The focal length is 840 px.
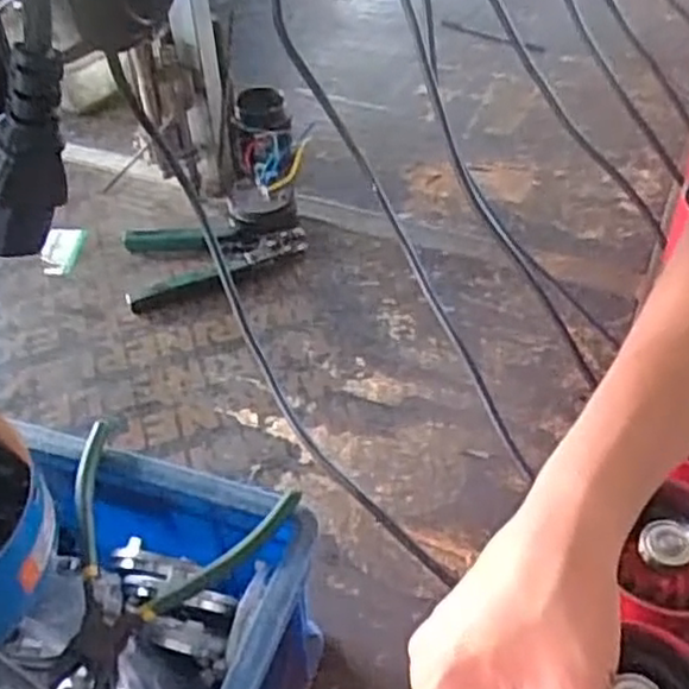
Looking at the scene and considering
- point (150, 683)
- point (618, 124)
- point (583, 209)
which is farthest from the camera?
point (618, 124)

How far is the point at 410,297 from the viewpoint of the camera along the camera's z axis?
80.0 cm

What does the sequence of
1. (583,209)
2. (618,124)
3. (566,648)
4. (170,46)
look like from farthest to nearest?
(618,124)
(583,209)
(170,46)
(566,648)

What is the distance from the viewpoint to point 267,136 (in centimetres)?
91.4

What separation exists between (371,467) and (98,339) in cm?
29.3

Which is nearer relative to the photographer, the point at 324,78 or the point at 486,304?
the point at 486,304

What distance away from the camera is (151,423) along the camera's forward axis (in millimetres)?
700

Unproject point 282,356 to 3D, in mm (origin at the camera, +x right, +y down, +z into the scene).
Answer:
(-56, 11, 751)

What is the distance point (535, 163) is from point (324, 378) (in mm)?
408

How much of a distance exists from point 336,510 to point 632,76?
79.2 cm

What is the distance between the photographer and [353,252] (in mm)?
855

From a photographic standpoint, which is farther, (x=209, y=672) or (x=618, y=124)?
(x=618, y=124)

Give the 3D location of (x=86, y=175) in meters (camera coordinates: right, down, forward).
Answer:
(-0.300, -0.197, 0.963)

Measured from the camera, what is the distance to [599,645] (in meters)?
0.323

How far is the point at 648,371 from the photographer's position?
0.357 meters

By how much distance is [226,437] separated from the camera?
0.690 meters

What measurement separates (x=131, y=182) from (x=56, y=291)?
0.598ft

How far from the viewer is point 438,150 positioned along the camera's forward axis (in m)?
0.983

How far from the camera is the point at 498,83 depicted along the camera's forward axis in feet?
3.617

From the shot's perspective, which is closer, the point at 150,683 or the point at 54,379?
the point at 150,683

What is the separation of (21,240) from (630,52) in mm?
1084

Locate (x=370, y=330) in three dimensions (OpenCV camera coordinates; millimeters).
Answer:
(23, -13, 775)

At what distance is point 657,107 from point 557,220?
10.96 inches
